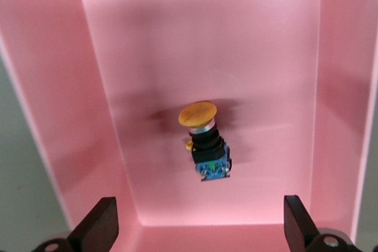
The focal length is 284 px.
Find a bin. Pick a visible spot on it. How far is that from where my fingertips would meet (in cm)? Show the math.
Where the fingertips would meet: at (201, 201), depth: about 16.4 cm
Bin: at (49, 103), depth: about 22.9 cm
Ahead = object depth - fingertip depth = 22.9 - 16.4 = 6.5 cm
Right of the fingertips: about -12.8 cm
Down from the fingertips: about -5.5 cm
Distance = sqrt(ahead^2 + right^2 + down^2) = sqrt(6.5^2 + (-12.8)^2 + (-5.5)^2) = 15.4 cm
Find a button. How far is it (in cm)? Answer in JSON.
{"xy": [203, 140], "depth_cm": 28.7}
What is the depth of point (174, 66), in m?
0.291
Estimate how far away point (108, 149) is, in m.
0.313
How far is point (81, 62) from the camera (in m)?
0.269
